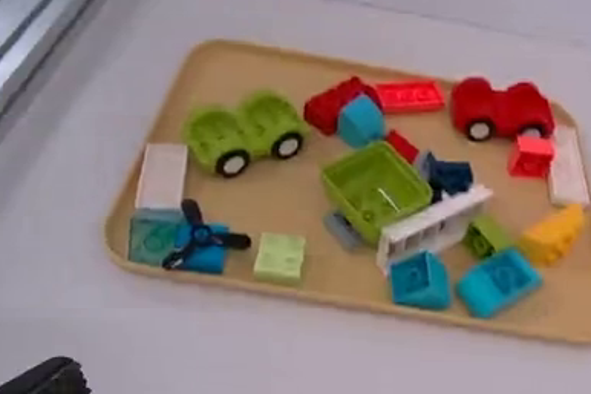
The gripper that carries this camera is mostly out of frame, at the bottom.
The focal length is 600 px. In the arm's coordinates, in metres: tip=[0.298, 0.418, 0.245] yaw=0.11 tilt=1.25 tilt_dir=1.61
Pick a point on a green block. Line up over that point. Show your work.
Green block: pixel (280, 252)
Where the gripper would land: below the image
Error right in the image ≈ -0.020 m
Error up in the image ≈ 0.213 m
Image right, in the arm's axes = (cos(yaw), sin(yaw)) = (cos(0.11), sin(0.11)) = (0.994, 0.110)
Image up, in the arm's axes = (-sin(yaw), cos(yaw)) = (-0.110, 0.994)
Move = error right × image right + error up × image up = -0.020 × (0.994, 0.110) + 0.213 × (-0.110, 0.994) = (-0.043, 0.210) m
New position = tip + move = (0.298, 0.418) + (-0.043, 0.210) = (0.255, 0.628) m
Distance to move = √((-0.043)² + 0.210²) = 0.214 m
Already lined up (within 0.02 m)? 0.214 ≥ 0.02, so no
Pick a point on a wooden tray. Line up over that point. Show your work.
Wooden tray: pixel (276, 198)
Where the gripper would land: below the image
Error right in the image ≈ -0.029 m
Error up in the image ≈ 0.277 m
Image right, in the arm's axes = (cos(yaw), sin(yaw)) = (cos(0.11), sin(0.11)) = (0.994, 0.110)
Image up, in the arm's axes = (-sin(yaw), cos(yaw)) = (-0.110, 0.994)
Move = error right × image right + error up × image up = -0.029 × (0.994, 0.110) + 0.277 × (-0.110, 0.994) = (-0.059, 0.272) m
New position = tip + move = (0.298, 0.418) + (-0.059, 0.272) = (0.239, 0.690) m
Distance to move = √((-0.059)² + 0.272²) = 0.278 m
Already lined up (within 0.02 m)? 0.278 ≥ 0.02, so no
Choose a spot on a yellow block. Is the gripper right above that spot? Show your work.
Yellow block: pixel (545, 244)
Where the gripper would land: below the image
Error right in the image ≈ 0.175 m
Error up in the image ≈ 0.237 m
Image right, in the arm's axes = (cos(yaw), sin(yaw)) = (cos(0.11), sin(0.11)) = (0.994, 0.110)
Image up, in the arm's axes = (-sin(yaw), cos(yaw)) = (-0.110, 0.994)
Move = error right × image right + error up × image up = 0.175 × (0.994, 0.110) + 0.237 × (-0.110, 0.994) = (0.148, 0.255) m
New position = tip + move = (0.298, 0.418) + (0.148, 0.255) = (0.446, 0.673) m
Distance to move = √(0.148² + 0.255²) = 0.295 m
Lined up (within 0.02 m)? 0.295 ≥ 0.02, so no
